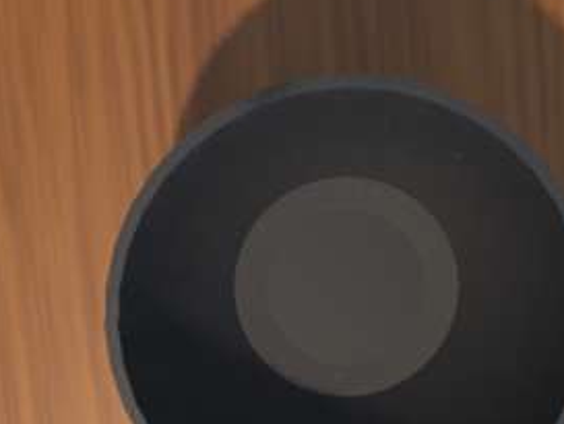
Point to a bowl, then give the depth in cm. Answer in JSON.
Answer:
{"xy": [352, 313], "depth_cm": 25.8}

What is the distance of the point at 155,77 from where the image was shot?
0.844 ft

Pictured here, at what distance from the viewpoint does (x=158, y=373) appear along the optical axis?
0.775 feet

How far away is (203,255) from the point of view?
0.820 feet

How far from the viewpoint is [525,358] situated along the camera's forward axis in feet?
0.781

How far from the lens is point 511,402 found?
0.779 ft
